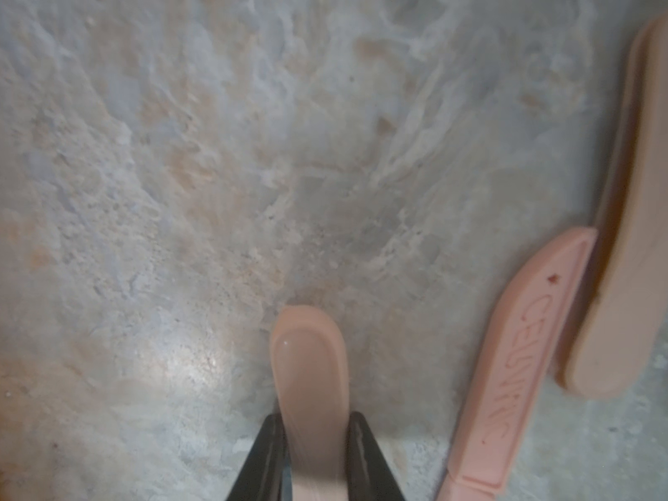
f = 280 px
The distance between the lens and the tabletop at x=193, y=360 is 8.8 centimetres.
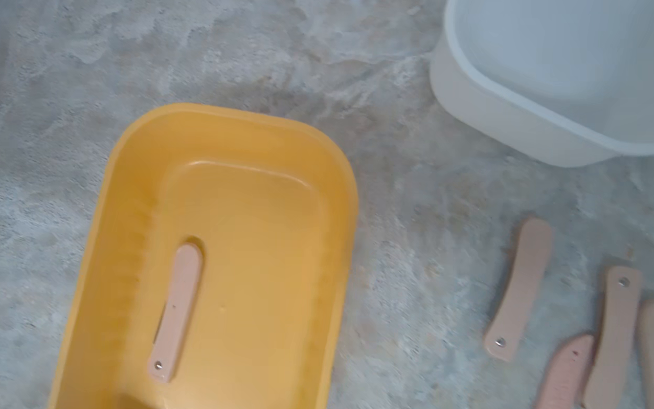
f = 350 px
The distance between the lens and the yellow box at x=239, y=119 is 23.2 centimetres.
